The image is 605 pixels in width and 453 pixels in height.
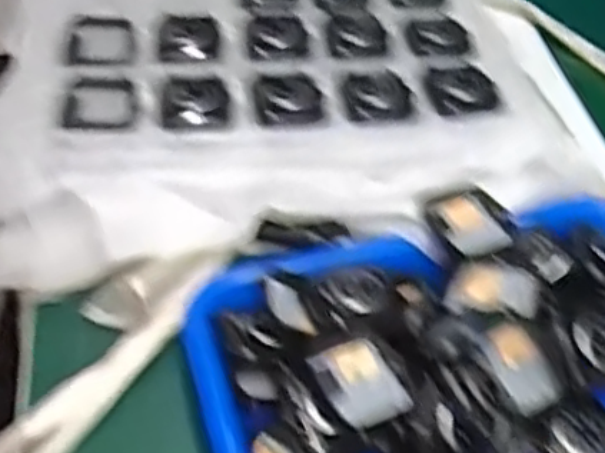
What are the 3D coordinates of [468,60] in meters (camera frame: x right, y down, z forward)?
(0.096, -0.096, 0.480)

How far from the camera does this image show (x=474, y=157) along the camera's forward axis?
43.5 cm

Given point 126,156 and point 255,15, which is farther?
point 255,15

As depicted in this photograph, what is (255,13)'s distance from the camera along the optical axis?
0.493 m

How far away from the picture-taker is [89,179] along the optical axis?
15.94 inches

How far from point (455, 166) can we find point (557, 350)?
0.105 m

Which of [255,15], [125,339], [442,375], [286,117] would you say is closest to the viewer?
[442,375]

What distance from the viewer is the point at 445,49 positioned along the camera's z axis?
48.4 cm

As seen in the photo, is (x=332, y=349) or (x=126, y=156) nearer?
(x=332, y=349)

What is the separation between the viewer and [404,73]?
0.467 m

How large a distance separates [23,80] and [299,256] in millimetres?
165

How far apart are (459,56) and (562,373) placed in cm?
19.3

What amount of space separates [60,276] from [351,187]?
150 millimetres

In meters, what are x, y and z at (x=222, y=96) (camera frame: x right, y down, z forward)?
(-0.042, -0.069, 0.440)

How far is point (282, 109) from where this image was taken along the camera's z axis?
0.433 meters

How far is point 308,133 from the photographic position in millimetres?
432

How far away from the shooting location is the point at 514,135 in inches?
17.54

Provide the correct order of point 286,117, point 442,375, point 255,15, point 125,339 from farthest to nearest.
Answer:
point 255,15
point 286,117
point 125,339
point 442,375

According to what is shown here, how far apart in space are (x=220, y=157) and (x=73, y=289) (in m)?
0.096

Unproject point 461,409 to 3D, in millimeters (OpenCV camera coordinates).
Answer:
(64, 74, 349)

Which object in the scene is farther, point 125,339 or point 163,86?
point 163,86

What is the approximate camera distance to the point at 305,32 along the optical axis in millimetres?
486

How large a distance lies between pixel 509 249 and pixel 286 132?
0.125 m
